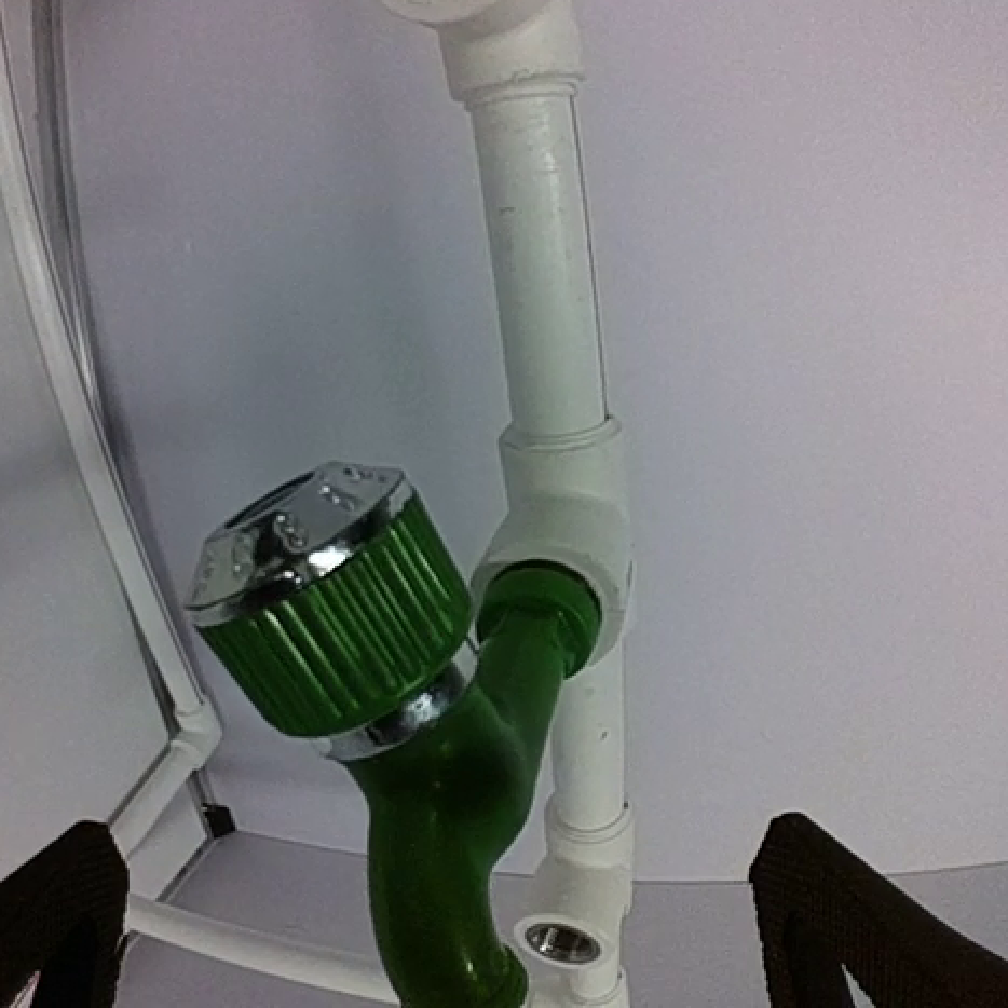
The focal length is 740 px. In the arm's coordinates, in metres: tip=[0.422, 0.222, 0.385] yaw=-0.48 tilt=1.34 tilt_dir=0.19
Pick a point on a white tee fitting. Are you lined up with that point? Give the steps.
White tee fitting: pixel (570, 538)
Going straight down, the gripper lands: left of the picture
Error right in the picture ~ 0.075 m
Error up in the picture ~ 0.054 m
Picture right, in the arm's axes = (cos(yaw), sin(yaw)) = (cos(-0.48), sin(-0.48)) = (0.887, -0.462)
Picture up, in the arm's axes = (-sin(yaw), cos(yaw)) = (0.462, 0.887)
Move = error right * picture right + error up * picture up = 0.075 * (0.887, -0.462) + 0.054 * (0.462, 0.887) = (0.091, 0.013) m
Goal = tip + move = (0.422, 0.222) + (0.091, 0.013) = (0.513, 0.235) m
Length of the move = sqrt(0.091**2 + 0.013**2) = 0.092 m
Lined up (within 0.02 m)? 0.092 >= 0.02, so no
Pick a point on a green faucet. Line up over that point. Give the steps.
Green faucet: pixel (417, 709)
Going straight down, the gripper lands: left of the picture
Error right in the picture ~ 0.005 m
Error up in the picture ~ 0.022 m
Picture right, in the arm's axes = (cos(yaw), sin(yaw)) = (cos(-0.48), sin(-0.48)) = (0.887, -0.462)
Picture up, in the arm's axes = (-sin(yaw), cos(yaw)) = (0.462, 0.887)
Move = error right * picture right + error up * picture up = 0.005 * (0.887, -0.462) + 0.022 * (0.462, 0.887) = (0.015, 0.017) m
Goal = tip + move = (0.422, 0.222) + (0.015, 0.017) = (0.437, 0.239) m
Length of the move = sqrt(0.015**2 + 0.017**2) = 0.023 m
Lined up to begin with (within 0.02 m)? 0.023 >= 0.02, so no
